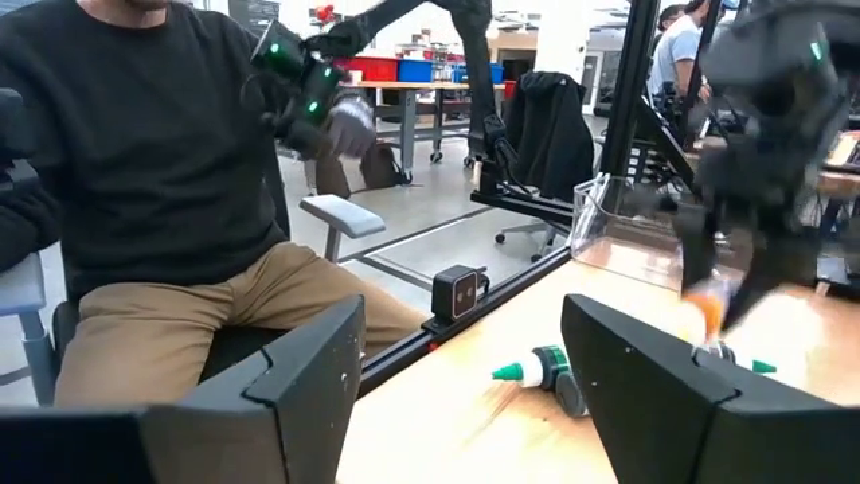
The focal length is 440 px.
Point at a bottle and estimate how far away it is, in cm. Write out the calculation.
Pixel: (535, 370)
Edges: (530, 352), (530, 386)
Size in pixels = 386 - 352 = 34 px
Real size ~ 2.6 cm
Depth = focal length * real size / size in pixels = 440 * 2.6 / 34 = 33.6 cm
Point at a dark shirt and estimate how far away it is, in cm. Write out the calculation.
Pixel: (156, 148)
Edges: (142, 30), (142, 281)
Size in pixels = 281 - 30 = 251 px
Real size ~ 36.7 cm
Depth = focal length * real size / size in pixels = 440 * 36.7 / 251 = 64.3 cm
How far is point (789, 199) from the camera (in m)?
0.295
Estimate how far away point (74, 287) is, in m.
0.667
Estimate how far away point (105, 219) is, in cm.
63.1
